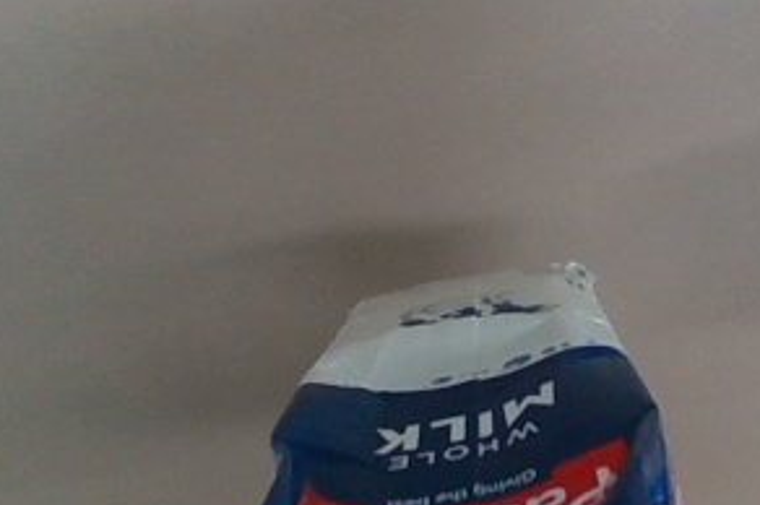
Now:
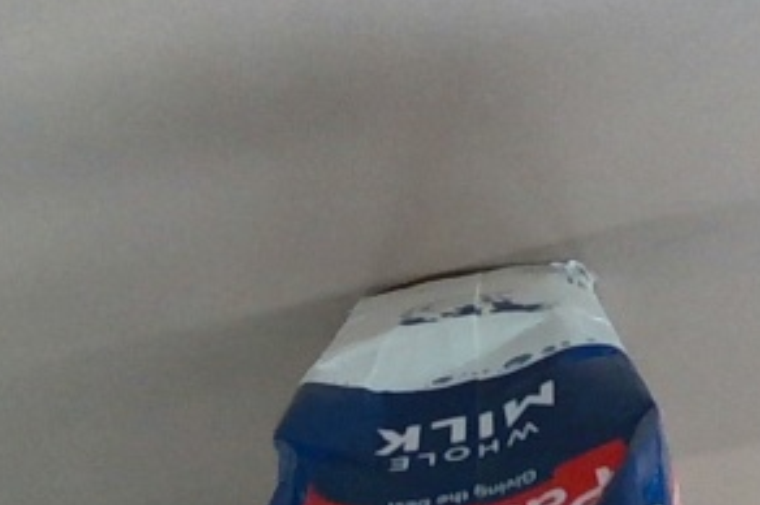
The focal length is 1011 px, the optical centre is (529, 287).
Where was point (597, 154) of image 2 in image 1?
out of view
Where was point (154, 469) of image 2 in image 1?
hidden
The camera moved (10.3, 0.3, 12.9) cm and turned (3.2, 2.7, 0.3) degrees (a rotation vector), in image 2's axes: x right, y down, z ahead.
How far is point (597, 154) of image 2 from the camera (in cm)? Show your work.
Match in image 1: out of view, so can't triangulate
Estimated depth ≈ 29.8 cm
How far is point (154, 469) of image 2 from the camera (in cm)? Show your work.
Match in image 1: hidden, so can't triangulate
Estimated depth ≈ 32.0 cm
